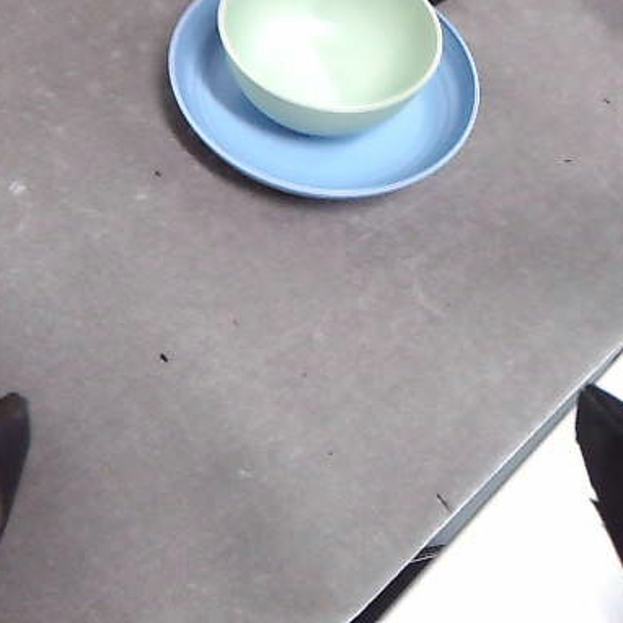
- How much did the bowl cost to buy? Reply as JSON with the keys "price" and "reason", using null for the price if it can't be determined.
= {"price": null, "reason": "The photo doesn't show what the bowl cost."}
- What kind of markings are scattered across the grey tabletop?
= Small dark specks and faint pale smudges
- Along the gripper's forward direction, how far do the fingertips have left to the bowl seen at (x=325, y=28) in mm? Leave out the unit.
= 448
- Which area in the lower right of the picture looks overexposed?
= The bright white area beyond the table's edge
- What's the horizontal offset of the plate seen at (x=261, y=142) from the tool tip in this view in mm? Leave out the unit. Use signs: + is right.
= -29
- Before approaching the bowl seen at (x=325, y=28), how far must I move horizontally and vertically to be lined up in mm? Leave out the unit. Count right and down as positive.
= [+13, -22]
